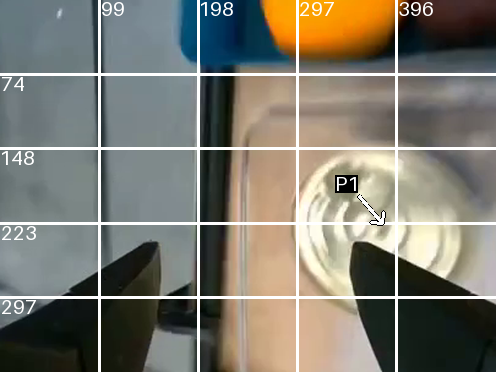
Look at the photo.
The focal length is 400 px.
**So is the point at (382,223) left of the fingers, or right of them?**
right

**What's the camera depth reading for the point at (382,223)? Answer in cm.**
about 23 cm

